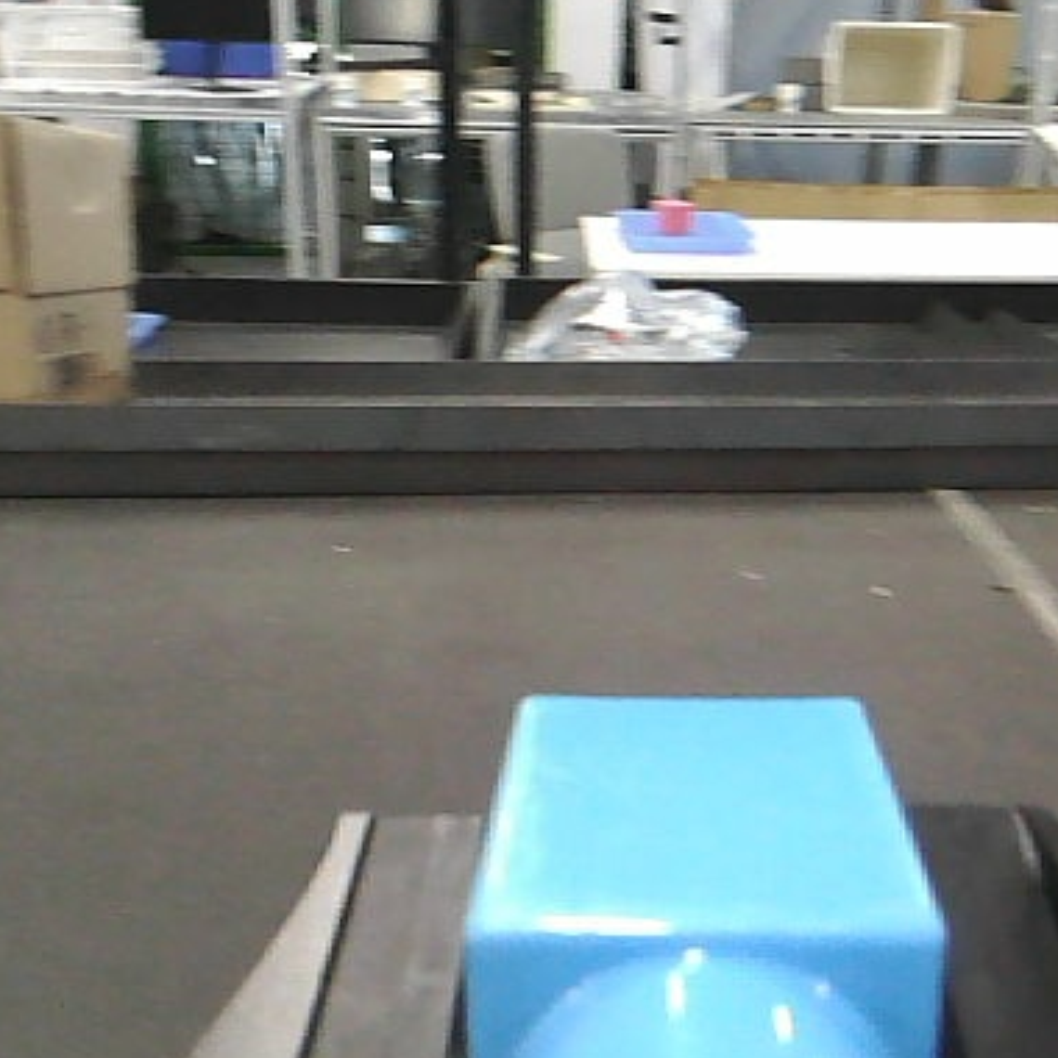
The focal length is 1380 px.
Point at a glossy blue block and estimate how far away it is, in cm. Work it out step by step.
Pixel: (703, 931)
Edges: (468, 972), (942, 977)
Size in pixels = √((942 − 468)² + (977 − 972)²) = 474 px
Physical size ≈ 2.9 cm
Distance = focal length × physical size ÷ size in pixels = 1380 × 2.9 ÷ 474 = 8.4 cm
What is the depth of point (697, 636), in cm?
89.3
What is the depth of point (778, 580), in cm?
97.8
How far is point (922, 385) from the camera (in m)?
1.33
